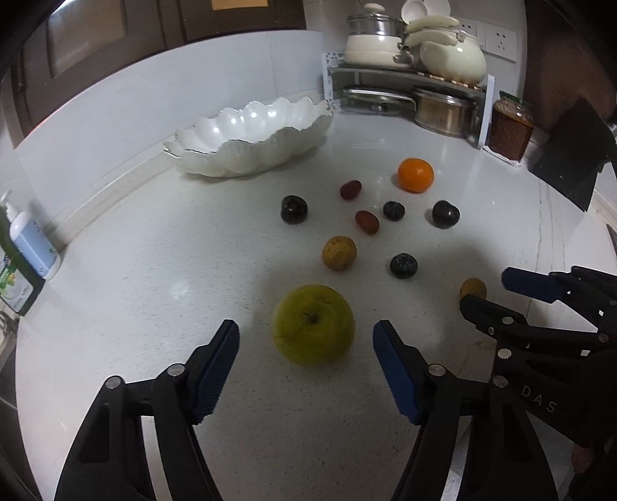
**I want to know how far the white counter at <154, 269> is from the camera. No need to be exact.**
214mm.

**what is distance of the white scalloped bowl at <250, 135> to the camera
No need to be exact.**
422mm.

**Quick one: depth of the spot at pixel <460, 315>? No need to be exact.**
150mm.

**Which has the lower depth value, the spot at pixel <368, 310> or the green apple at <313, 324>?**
The green apple at <313, 324>.

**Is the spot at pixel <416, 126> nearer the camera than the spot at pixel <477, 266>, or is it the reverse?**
The spot at pixel <477, 266>.

